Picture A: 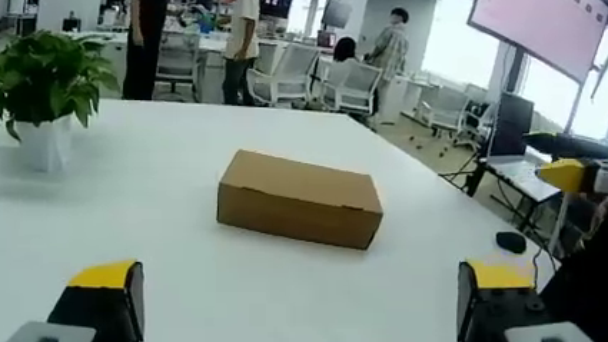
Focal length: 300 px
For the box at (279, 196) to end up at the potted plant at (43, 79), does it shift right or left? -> left
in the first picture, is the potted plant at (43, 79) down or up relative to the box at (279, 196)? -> up
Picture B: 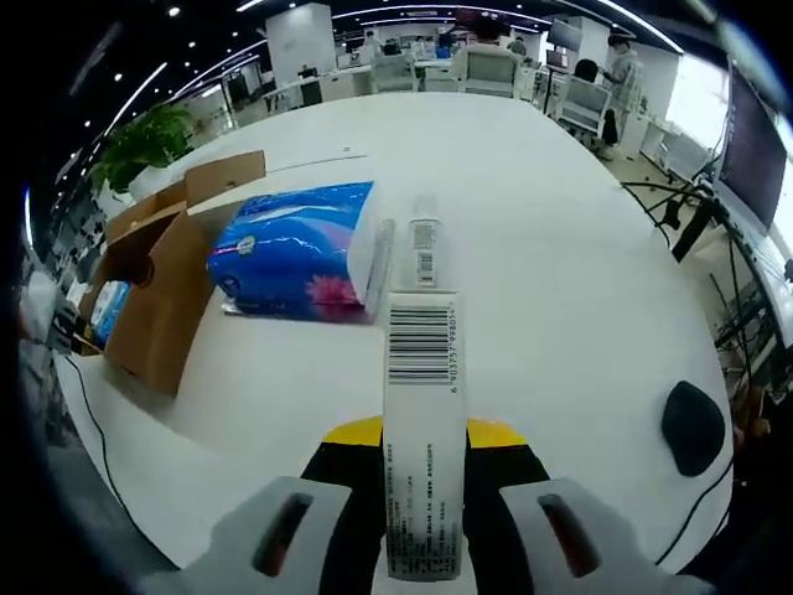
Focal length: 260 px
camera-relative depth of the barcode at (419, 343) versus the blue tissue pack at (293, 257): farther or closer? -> closer
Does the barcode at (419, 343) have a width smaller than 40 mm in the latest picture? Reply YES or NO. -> YES
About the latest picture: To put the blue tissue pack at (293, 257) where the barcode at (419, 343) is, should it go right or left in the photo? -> right
